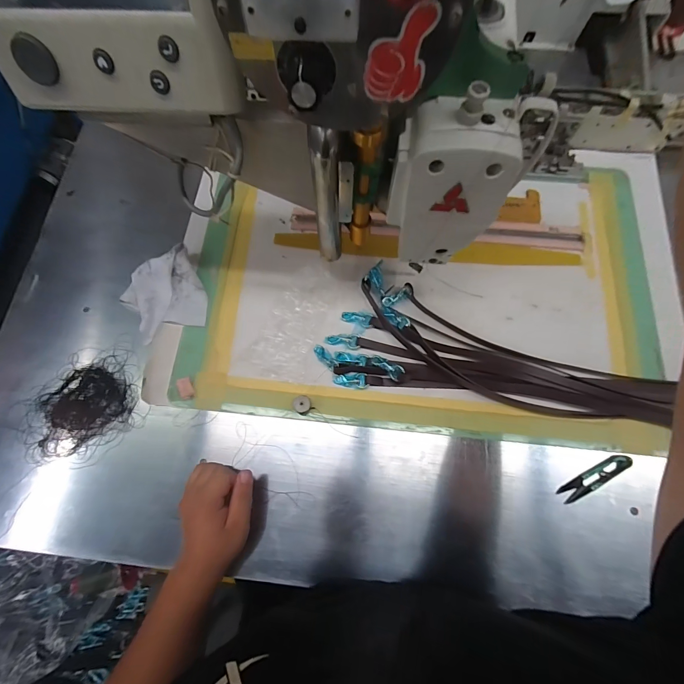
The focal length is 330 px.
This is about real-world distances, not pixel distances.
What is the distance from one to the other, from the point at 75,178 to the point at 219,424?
511 millimetres

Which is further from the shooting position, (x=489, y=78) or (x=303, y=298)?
(x=303, y=298)

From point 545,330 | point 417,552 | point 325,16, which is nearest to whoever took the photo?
point 325,16

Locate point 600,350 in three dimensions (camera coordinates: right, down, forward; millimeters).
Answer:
(371, 13, 490)

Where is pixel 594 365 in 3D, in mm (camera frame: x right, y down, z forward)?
(357, 35, 483)

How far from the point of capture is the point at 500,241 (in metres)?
0.569

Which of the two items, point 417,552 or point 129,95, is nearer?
point 129,95

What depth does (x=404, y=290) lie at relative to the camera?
1.678 ft

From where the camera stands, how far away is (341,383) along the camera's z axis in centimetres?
47.6

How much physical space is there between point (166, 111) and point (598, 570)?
64.6 cm

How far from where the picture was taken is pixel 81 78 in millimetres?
268

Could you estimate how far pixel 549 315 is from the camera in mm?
513

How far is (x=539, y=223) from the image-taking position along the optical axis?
0.566 metres

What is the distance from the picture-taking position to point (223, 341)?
500 mm

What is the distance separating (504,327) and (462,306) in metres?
0.071

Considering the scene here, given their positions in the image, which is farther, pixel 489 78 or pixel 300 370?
pixel 300 370

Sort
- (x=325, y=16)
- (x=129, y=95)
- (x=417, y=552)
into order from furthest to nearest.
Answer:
(x=417, y=552)
(x=129, y=95)
(x=325, y=16)

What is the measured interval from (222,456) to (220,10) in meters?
0.446

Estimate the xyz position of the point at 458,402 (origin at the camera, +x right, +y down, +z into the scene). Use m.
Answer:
(0.168, 0.089, 0.485)

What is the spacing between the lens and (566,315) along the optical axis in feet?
1.671

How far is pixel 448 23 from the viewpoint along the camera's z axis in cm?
19.2

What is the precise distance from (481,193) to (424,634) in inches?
15.33

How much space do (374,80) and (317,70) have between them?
37 millimetres
